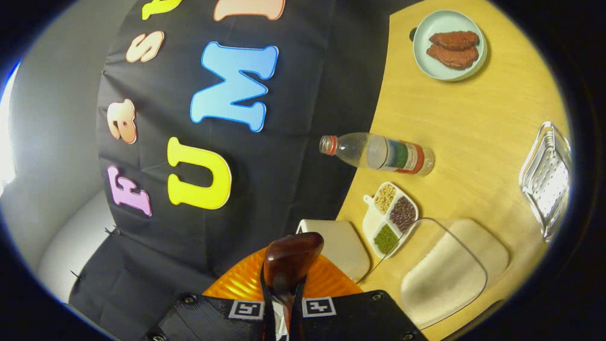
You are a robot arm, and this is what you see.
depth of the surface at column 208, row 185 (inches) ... 27.2
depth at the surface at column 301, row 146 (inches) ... 25.2
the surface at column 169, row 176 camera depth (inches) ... 26.4
